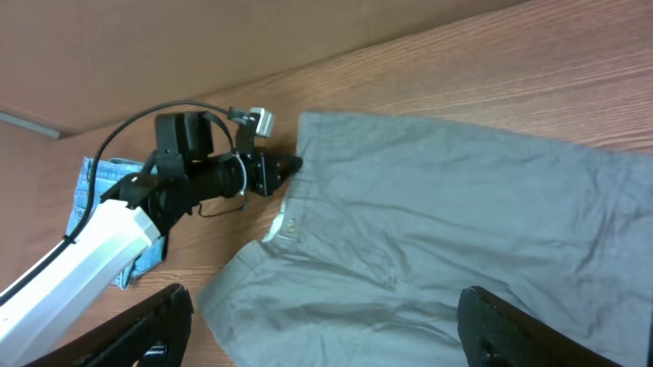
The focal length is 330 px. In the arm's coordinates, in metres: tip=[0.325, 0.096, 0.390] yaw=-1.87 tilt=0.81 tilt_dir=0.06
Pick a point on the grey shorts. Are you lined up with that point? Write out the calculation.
Grey shorts: at (439, 207)
Where the gripper would land if lowered vertically: (426, 293)
Gap right in the image: about 0.028 m
Gap up in the image: about 0.120 m
Image right, in the arm's axes = (cos(yaw), sin(yaw)) = (cos(-1.87), sin(-1.87)) = (-0.295, -0.956)
Image up, in the arm's axes = (-sin(yaw), cos(yaw)) = (0.956, -0.295)
Move = gap right * image right + gap up * image up = 0.028 * (-0.295, -0.956) + 0.120 * (0.956, -0.295) = (0.106, -0.062) m
Target = tip + move = (0.325, 0.096) + (0.106, -0.062) = (0.431, 0.034) m
Distance to move = sqrt(0.106^2 + (-0.062)^2) = 0.123 m
Lined up (within 0.02 m)? 0.123 >= 0.02, so no
